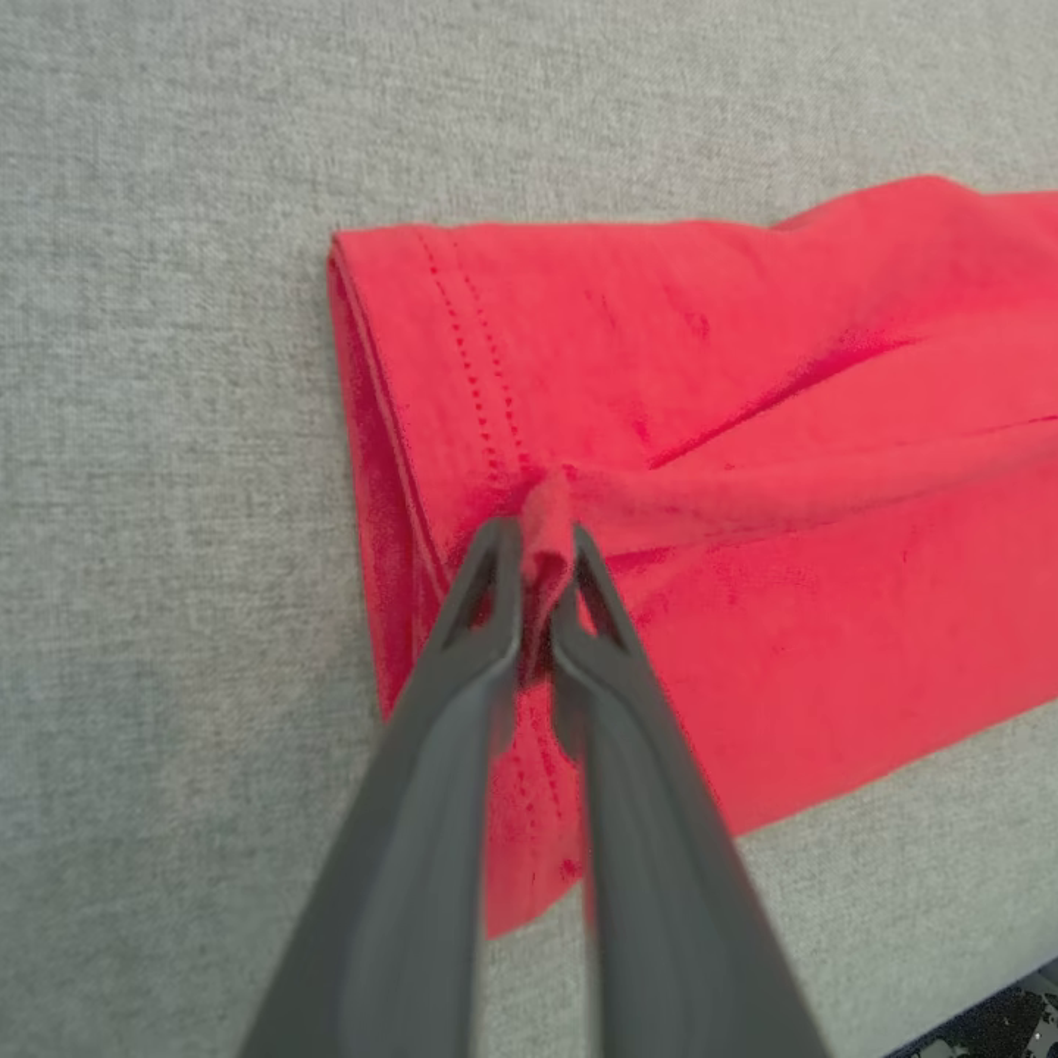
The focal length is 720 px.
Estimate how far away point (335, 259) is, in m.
0.128
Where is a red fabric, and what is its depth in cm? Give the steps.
Position in the image: (847, 409)
Edges: (848, 196), (901, 763)
Apparent size = sqrt((901 - 848)^2 + (763 - 196)^2) = 569 px
Actual size ≈ 14.0 cm
Depth = focal length * actual size / apparent size = 720 * 14.0 / 569 = 17.7 cm
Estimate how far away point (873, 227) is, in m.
0.172
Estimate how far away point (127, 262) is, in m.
0.116
